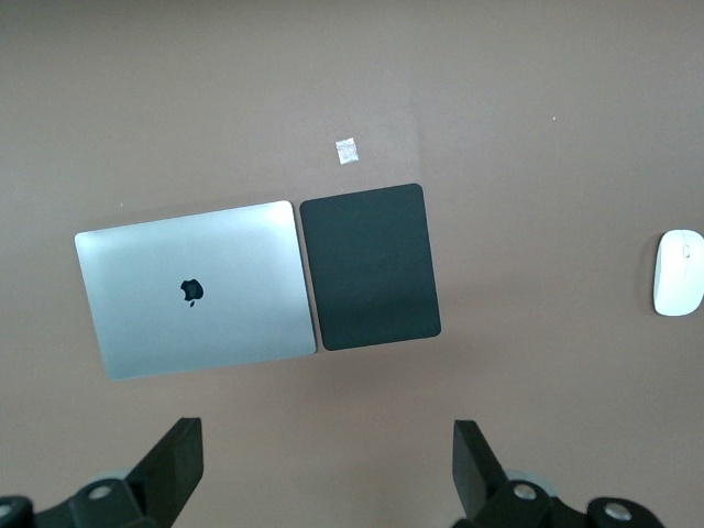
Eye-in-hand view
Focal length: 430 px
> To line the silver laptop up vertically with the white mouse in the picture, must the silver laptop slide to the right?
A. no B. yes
B. yes
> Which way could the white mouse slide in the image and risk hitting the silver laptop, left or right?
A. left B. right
A. left
